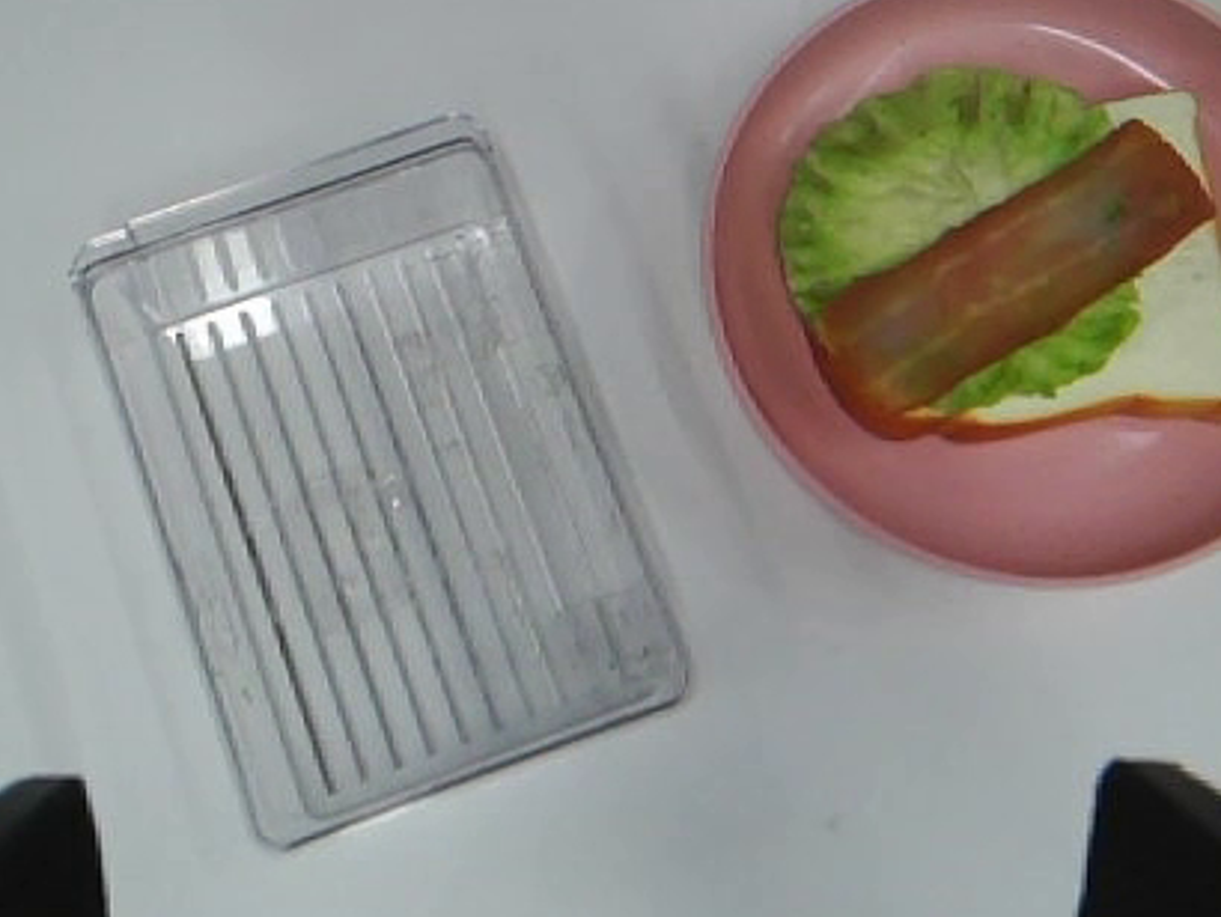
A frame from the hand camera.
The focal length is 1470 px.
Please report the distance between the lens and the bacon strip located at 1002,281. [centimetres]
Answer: About 46.0 cm.
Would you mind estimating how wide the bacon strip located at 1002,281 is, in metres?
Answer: About 0.043 m.
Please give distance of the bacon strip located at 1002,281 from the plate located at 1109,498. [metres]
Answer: About 0.078 m.
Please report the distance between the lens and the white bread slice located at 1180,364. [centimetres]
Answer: About 46.1 cm.
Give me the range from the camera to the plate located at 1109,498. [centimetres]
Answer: About 47.1 cm.
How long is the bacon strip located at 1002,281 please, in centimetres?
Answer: About 12.9 cm.
